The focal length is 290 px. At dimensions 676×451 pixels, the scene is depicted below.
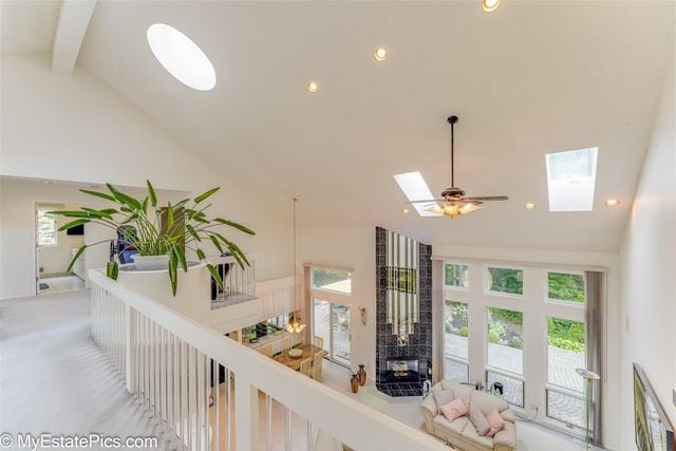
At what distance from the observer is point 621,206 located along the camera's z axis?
13.6ft

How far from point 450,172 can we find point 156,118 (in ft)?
17.7

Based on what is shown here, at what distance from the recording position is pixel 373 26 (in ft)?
9.04

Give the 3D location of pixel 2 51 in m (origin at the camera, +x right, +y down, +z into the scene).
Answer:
(-4.58, -2.38, 3.99)

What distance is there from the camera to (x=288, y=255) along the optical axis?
8711 mm

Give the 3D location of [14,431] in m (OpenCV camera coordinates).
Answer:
(-2.07, 1.31, 1.86)

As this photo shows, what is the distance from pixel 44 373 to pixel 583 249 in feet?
24.7

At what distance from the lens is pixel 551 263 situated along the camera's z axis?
5.55 m

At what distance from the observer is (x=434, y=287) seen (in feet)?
23.1

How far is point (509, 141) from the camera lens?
139 inches

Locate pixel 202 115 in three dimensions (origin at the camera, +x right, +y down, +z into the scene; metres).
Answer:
(-2.32, -1.88, 4.99)

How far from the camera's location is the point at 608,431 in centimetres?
512

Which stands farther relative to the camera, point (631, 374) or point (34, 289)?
point (34, 289)

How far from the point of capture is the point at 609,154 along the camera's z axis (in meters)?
3.36

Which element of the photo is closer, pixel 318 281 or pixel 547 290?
pixel 547 290

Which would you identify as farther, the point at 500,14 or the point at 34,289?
the point at 34,289

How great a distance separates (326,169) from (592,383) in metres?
6.14

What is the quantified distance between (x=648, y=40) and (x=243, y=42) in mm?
3704

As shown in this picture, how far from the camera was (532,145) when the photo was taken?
11.5 feet

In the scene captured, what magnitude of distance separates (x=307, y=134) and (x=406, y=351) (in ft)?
19.0

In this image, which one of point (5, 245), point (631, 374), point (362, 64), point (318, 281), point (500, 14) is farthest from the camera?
point (318, 281)

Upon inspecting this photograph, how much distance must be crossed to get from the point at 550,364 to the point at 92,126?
961cm

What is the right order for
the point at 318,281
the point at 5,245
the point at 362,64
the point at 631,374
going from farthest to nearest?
the point at 318,281 > the point at 5,245 > the point at 631,374 > the point at 362,64
